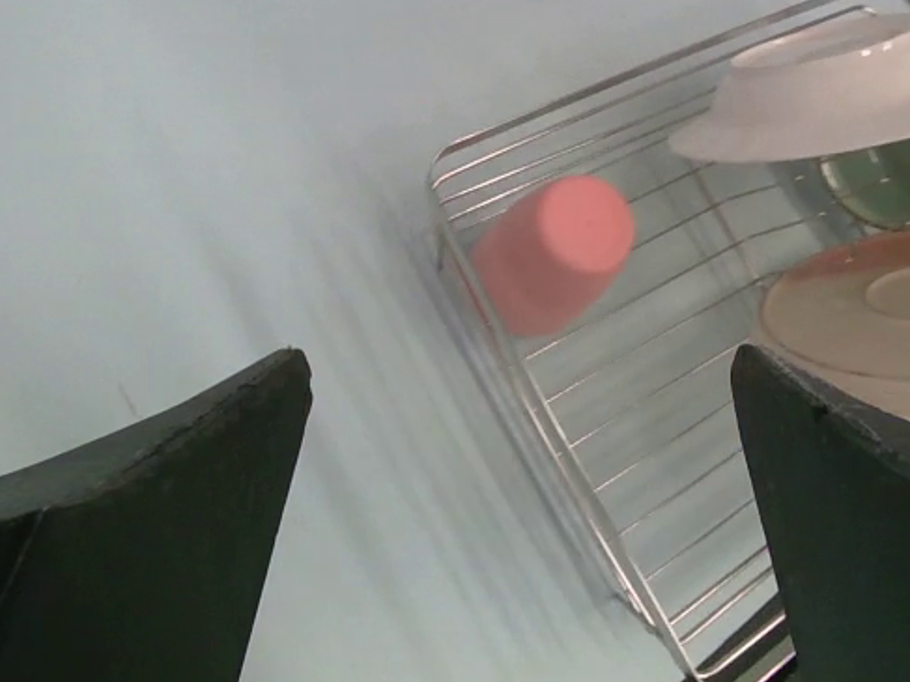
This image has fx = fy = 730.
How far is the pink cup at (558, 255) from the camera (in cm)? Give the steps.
Actual size ≈ 6.6 cm
Edge pixels: (513, 205), (597, 298)
Size in pixels = √((597 − 513)² + (298 − 205)²) = 125 px
Depth = focal length × actual size / size in pixels = 730 × 6.6 / 125 = 38.5 cm
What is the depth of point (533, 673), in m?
0.418
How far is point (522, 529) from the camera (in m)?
0.439
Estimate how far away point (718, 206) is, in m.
0.542
